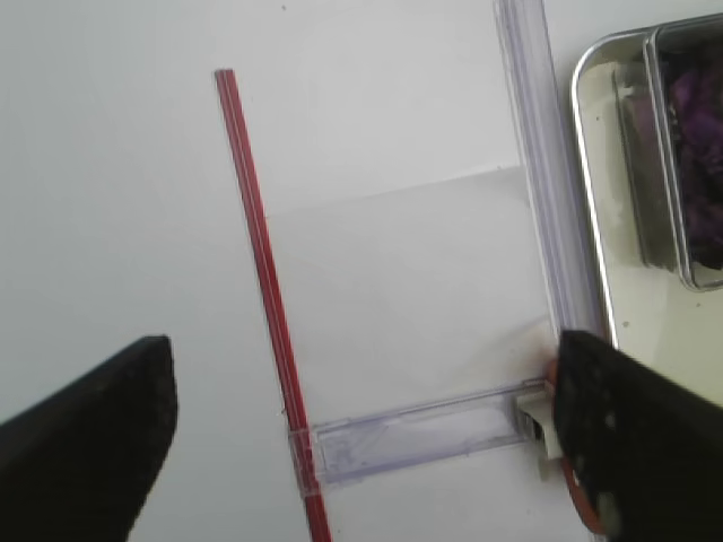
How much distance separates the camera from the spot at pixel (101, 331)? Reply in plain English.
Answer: It's 320 millimeters away.
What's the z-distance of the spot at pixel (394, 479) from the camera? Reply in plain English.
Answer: About 334 millimeters from the camera.
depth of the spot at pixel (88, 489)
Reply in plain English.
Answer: 87 millimeters or so.
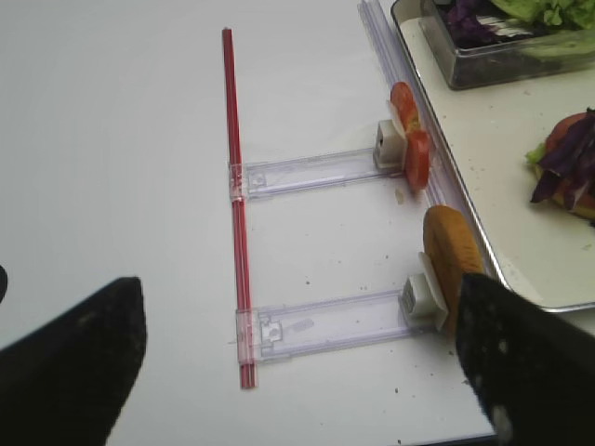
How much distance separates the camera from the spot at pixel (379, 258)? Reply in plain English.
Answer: It's 358 millimeters away.
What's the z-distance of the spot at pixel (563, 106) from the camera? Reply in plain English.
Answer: About 425 millimeters from the camera.
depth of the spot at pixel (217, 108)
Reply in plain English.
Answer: 466 millimeters or so.
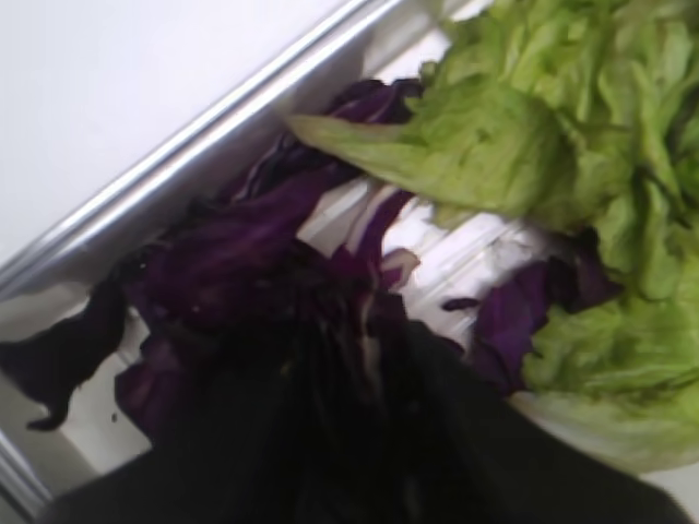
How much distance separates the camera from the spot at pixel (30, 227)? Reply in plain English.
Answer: It's 137 millimeters away.
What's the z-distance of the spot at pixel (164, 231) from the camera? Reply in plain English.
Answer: About 115 millimeters from the camera.
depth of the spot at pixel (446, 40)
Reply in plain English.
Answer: 137 millimeters or so.
